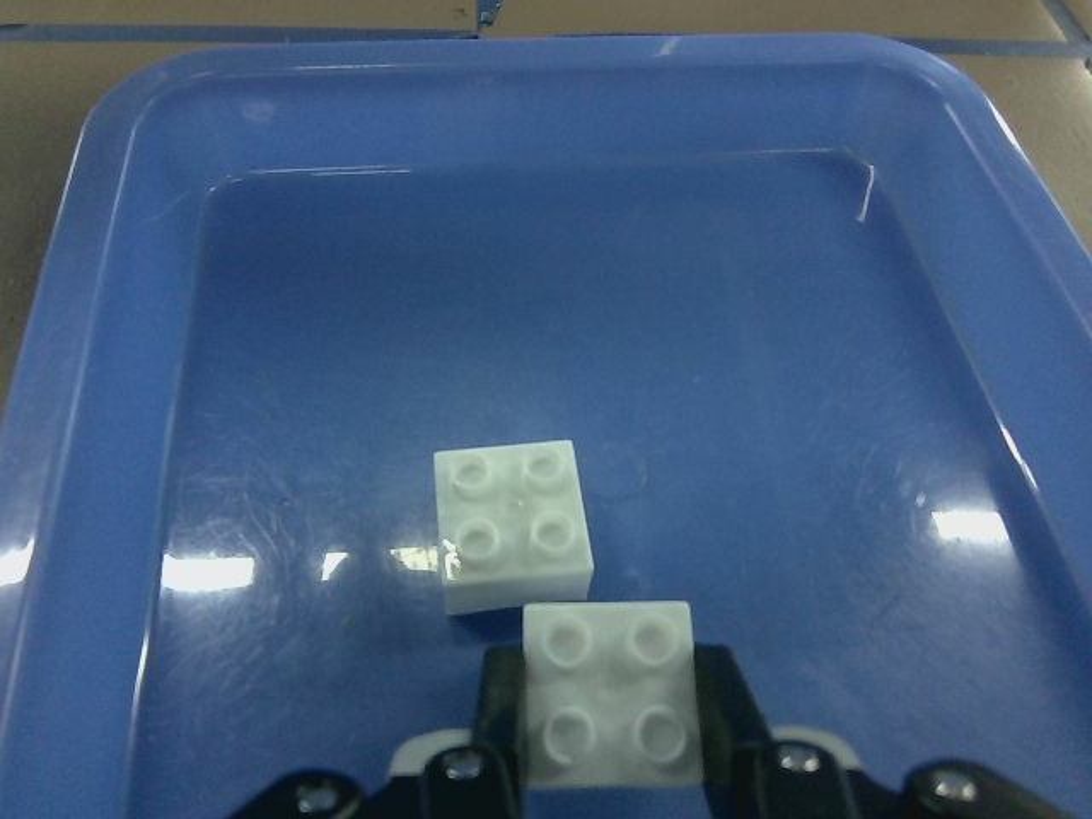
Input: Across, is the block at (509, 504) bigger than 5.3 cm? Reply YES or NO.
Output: NO.
